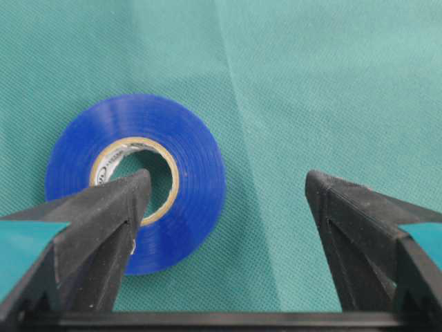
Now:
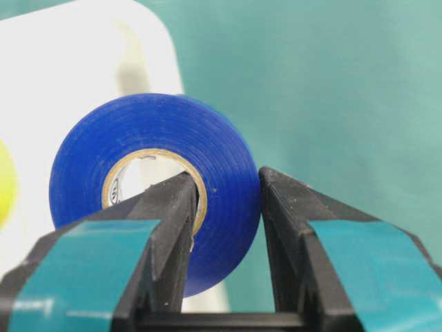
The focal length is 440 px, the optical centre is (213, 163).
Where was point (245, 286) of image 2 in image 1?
out of view
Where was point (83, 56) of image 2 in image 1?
out of view
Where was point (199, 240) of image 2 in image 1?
moved
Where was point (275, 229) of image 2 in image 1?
on the gripper
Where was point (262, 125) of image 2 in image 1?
out of view
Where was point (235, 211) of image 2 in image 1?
moved
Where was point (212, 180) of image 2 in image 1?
moved
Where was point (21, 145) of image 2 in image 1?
out of view
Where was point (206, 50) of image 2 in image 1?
out of view
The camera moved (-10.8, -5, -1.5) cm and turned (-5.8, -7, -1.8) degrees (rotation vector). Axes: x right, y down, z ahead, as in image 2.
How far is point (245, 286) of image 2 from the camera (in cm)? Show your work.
Same point in image 1: out of view, so can't triangulate
Depth ≈ 22.3 cm
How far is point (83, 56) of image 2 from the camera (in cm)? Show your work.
Same point in image 1: out of view, so can't triangulate
Depth ≈ 24.0 cm
